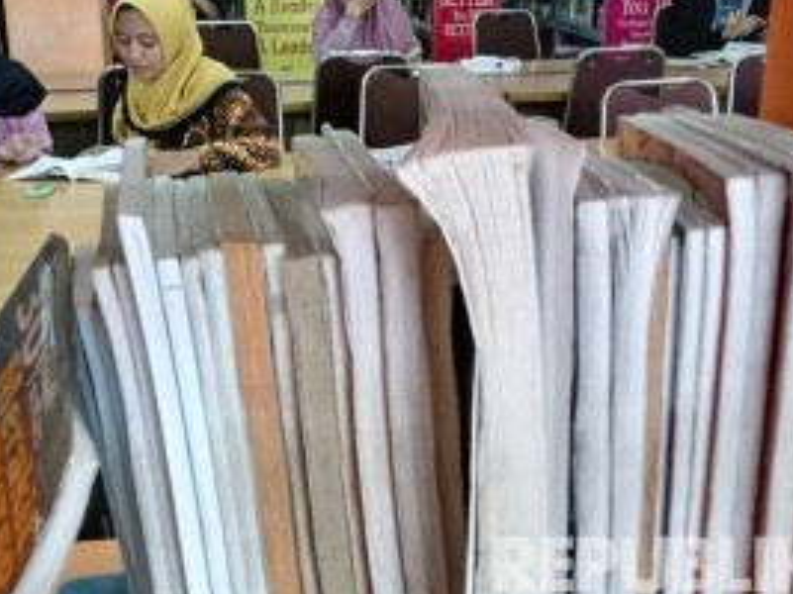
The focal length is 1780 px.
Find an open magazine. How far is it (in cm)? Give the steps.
Location: (75, 167)
Edge pixels: (7, 176), (123, 161)
Span in pixels = √((123 − 7)² + (176 − 161)²) = 117 px
Actual span ≈ 23.0 cm
Distance from the camera = focal length × actual span ÷ span in pixels = 1780 × 23.0 ÷ 117 = 349.9 cm
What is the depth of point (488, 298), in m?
1.312
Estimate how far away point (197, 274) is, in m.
1.360
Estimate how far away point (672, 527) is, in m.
1.447
